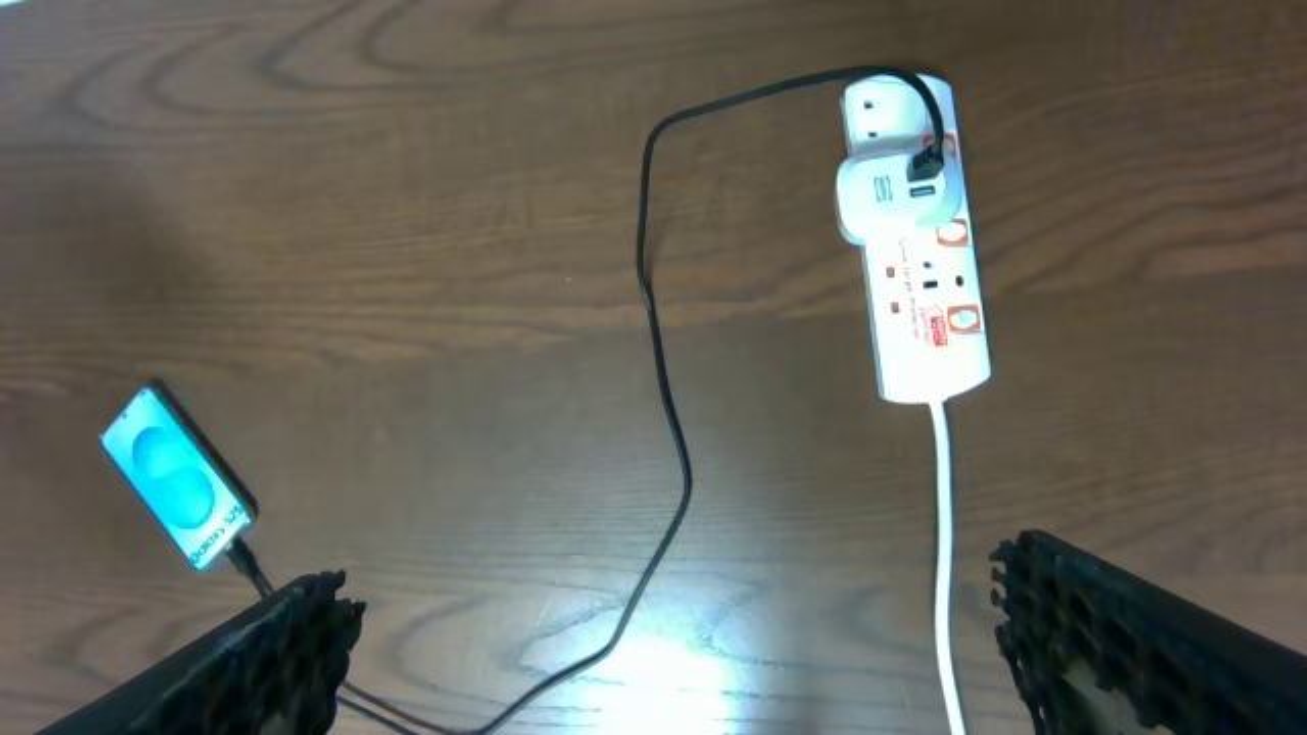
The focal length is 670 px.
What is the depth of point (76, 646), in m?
0.546
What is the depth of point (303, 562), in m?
0.509
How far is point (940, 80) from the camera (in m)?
0.413
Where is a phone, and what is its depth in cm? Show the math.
Location: (197, 499)
Endpoints: (144, 500), (212, 448)
Size in pixels = sqrt((212 - 144)^2 + (500 - 448)^2) = 86 px
Physical size ≈ 7.1 cm
Depth = focal length * physical size / size in pixels = 670 * 7.1 / 86 = 55.3 cm
